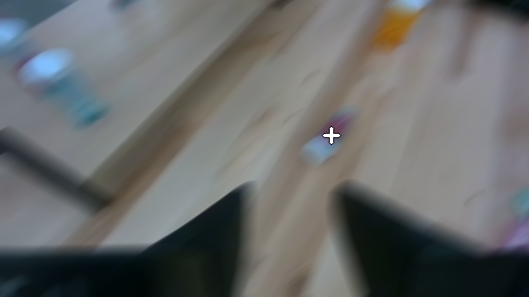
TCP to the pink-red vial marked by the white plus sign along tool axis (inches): 7.2
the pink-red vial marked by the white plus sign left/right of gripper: right
